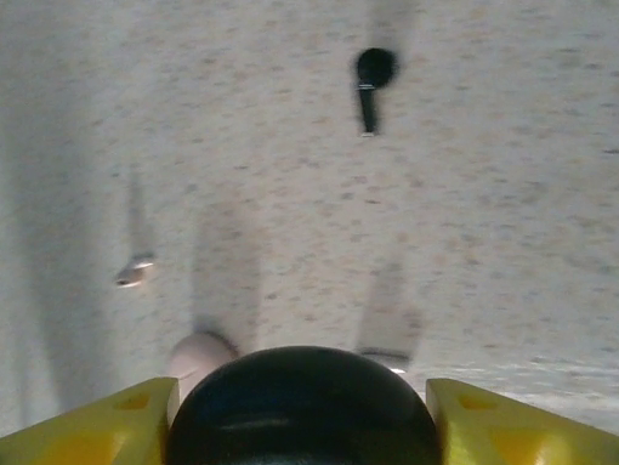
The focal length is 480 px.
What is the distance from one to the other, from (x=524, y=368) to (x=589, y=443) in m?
0.120

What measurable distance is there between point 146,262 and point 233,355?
8.5cm

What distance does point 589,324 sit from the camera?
162 mm

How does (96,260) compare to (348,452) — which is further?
(96,260)

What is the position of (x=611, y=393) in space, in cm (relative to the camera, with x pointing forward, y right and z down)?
(16.2, 10.2, 5.5)

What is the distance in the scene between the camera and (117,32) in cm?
26.8

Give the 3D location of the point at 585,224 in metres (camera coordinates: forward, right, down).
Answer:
(0.156, 0.090, -0.003)

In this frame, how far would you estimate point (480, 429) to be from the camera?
70 mm

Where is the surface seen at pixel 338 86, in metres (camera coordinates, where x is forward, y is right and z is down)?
(0.196, 0.012, -0.060)

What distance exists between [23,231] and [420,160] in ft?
1.155

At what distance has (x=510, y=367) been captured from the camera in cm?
18.0

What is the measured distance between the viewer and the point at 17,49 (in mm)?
334

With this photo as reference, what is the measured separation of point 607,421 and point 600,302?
0.141ft

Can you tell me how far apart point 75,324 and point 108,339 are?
1.74 inches

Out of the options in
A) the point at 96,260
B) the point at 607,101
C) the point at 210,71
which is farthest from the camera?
the point at 96,260

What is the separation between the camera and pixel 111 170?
300 mm

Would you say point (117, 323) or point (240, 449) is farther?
point (117, 323)

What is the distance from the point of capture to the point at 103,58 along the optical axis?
279 millimetres

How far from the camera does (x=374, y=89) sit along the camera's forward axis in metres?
0.184

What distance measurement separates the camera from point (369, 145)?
194 mm

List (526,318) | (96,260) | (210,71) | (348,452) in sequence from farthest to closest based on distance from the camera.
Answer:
(96,260) > (210,71) > (526,318) > (348,452)

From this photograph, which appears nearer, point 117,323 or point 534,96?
point 534,96

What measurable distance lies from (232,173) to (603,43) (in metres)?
0.162
